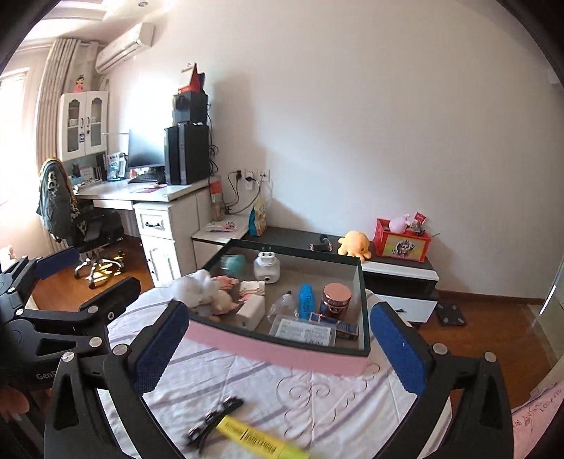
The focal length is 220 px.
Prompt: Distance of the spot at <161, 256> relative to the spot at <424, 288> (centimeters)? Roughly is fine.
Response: Somewhere around 159 cm.

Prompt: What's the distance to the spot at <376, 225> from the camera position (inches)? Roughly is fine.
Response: Its depth is about 53 in.

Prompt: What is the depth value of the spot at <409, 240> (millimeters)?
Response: Approximately 1114 mm.

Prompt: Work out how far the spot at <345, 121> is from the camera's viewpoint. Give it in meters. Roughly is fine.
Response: Estimated at 1.14 m.

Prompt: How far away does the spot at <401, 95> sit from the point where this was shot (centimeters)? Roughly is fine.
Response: 96 cm or so.

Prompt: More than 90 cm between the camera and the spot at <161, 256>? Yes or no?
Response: Yes

